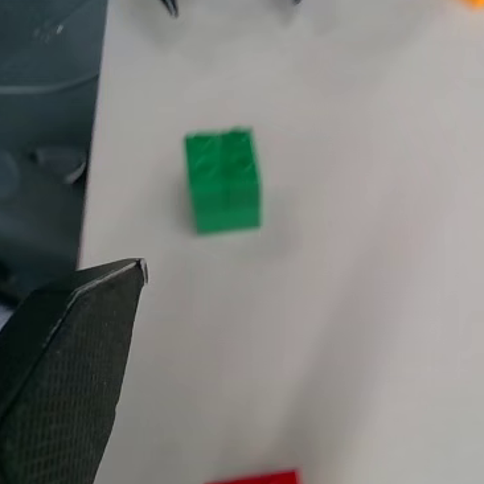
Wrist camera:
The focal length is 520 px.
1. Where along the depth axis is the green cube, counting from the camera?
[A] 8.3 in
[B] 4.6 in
A
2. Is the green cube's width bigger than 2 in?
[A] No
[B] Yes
A
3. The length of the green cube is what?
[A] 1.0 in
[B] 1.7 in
B
